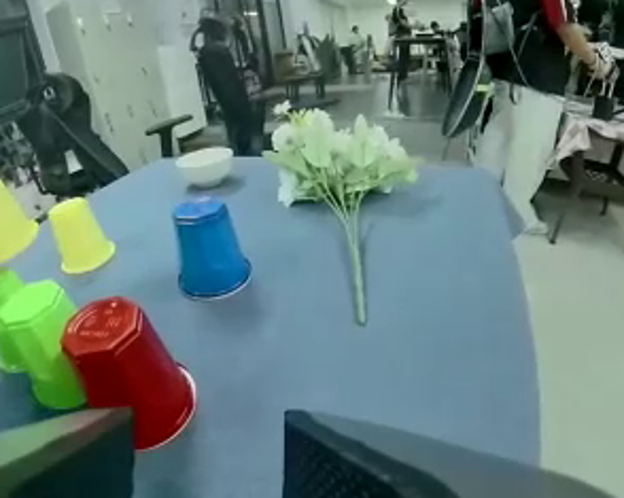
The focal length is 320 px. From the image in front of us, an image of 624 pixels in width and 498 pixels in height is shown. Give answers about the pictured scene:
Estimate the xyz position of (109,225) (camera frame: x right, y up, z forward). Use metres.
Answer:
(-0.303, 0.039, 0.417)

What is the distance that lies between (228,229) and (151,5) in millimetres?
3729

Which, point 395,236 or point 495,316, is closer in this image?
point 495,316

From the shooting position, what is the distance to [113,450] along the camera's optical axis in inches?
2.65

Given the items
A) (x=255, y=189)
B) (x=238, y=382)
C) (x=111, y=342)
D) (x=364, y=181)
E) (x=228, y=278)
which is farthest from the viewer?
(x=255, y=189)

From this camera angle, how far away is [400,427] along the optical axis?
18.1cm

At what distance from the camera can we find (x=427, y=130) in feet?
10.315

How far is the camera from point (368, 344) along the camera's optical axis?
23.5 cm

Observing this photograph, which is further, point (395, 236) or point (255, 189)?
point (255, 189)

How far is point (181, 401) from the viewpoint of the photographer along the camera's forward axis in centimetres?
17.0

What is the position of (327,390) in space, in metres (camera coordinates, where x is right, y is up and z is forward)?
(0.013, -0.091, 0.202)

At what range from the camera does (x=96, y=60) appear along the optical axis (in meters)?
2.120

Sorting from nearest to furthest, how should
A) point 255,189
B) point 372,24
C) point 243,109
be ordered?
1. point 255,189
2. point 243,109
3. point 372,24

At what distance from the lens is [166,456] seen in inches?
6.07

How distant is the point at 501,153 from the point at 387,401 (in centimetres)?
235.1

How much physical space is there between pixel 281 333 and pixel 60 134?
3.376 ft

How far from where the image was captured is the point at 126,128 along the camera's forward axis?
2.561 m

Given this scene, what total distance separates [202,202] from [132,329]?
0.507 feet

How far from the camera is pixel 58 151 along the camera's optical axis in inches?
67.91

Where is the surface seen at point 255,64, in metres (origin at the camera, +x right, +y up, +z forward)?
(-0.704, 2.756, 4.378)

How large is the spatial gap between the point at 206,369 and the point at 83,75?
3.081 m

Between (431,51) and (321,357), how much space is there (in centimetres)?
498.1

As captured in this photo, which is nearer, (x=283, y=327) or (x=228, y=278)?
(x=283, y=327)
